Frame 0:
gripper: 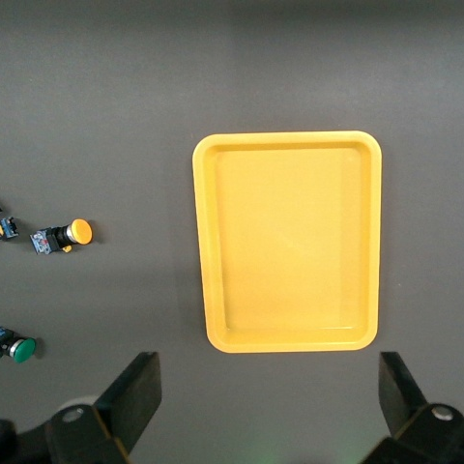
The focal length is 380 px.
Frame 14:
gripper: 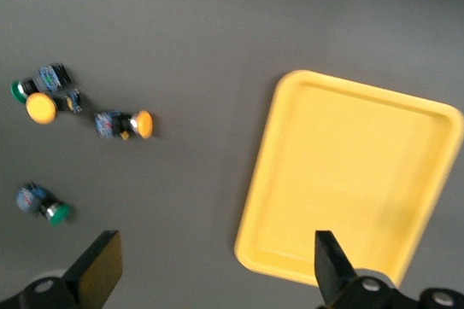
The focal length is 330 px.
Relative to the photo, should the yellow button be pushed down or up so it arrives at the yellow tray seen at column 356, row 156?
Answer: Down
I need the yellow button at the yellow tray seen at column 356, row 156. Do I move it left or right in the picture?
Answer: Right
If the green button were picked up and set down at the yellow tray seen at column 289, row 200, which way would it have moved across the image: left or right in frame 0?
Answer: Right
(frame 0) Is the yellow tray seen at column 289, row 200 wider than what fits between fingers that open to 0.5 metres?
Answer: No
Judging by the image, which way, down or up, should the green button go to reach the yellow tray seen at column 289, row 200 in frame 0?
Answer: Up
